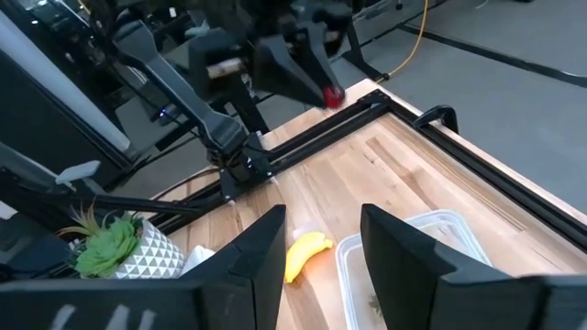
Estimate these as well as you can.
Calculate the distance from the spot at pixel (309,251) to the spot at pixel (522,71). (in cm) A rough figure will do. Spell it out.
two hundred twelve centimetres
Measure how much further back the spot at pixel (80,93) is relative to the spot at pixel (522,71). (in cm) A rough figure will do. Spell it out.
one hundred one centimetres
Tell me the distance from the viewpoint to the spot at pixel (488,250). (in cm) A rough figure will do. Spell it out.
thirty-nine centimetres
